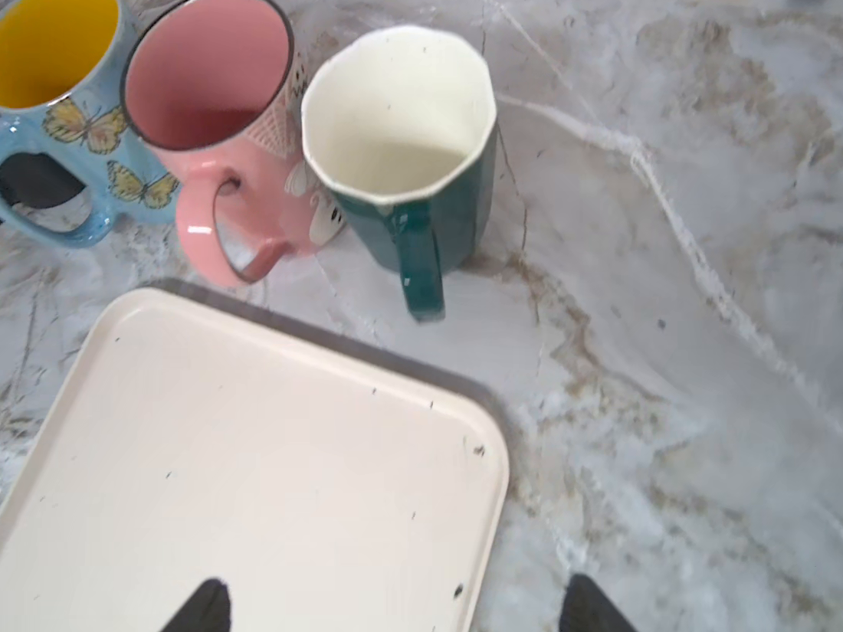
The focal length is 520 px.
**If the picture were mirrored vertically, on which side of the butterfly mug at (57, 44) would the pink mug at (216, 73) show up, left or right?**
right

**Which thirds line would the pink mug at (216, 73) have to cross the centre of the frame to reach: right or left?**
right

